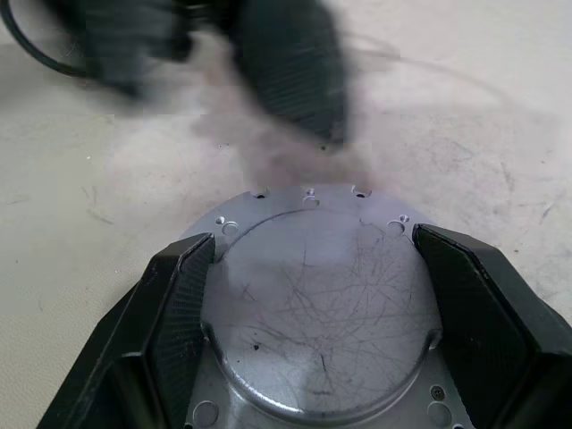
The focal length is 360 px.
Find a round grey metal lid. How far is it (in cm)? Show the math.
Position in the image: (320, 313)
Edges: (202, 318), (431, 287)
Span in the image = sqrt((431 - 202)**2 + (318 - 287)**2) = 231 px
Actual span ~ 6.0 cm
Depth = focal length * actual span / span in the image = 360 * 6.0 / 231 = 9.4 cm
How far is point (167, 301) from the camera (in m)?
0.069
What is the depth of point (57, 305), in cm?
11.8
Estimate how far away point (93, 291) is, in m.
0.122
